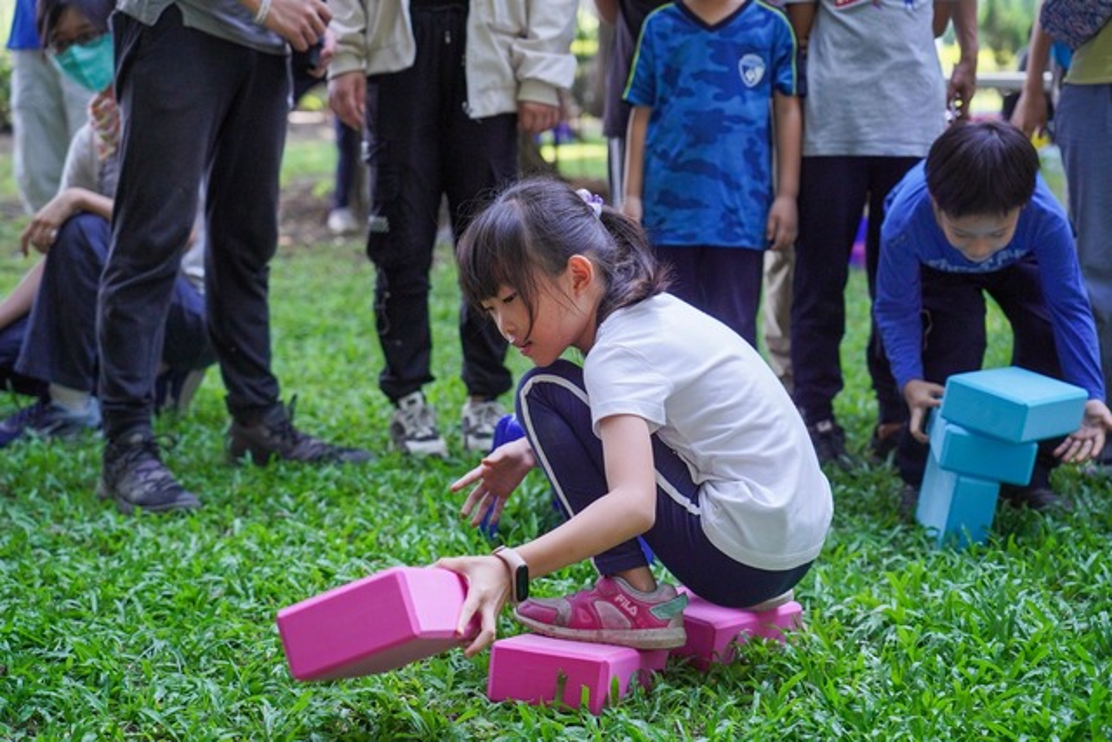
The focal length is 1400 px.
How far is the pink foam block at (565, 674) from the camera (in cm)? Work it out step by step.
Edge pixels: (491, 646), (663, 668)
Real size ≈ 26.3 cm
Size in the image = √((663 - 491)² + (668 - 646)²) = 173 px
Depth = focal length · real size / size in the image = 1400 · 26.3 / 173 = 212.8 cm
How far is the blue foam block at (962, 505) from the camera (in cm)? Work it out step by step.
Edge pixels: (959, 474), (941, 544)
Real size ≈ 15.1 cm
Size in the image = √((959 - 941)² + (544 - 474)²) = 72 px
Depth = focal length · real size / size in the image = 1400 · 15.1 / 72 = 293.6 cm
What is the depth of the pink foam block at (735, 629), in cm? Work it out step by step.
Edge pixels: (684, 615), (801, 625)
Real size ≈ 19.2 cm
Size in the image = √((801 - 684)² + (625 - 615)²) = 117 px
Depth = focal length · real size / size in the image = 1400 · 19.2 / 117 = 229.7 cm
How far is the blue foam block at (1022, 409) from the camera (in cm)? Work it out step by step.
Edge pixels: (945, 386), (1082, 421)
Real size ≈ 28.3 cm
Size in the image = √((1082 - 945)² + (421 - 386)²) = 141 px
Depth = focal length · real size / size in the image = 1400 · 28.3 / 141 = 281.0 cm
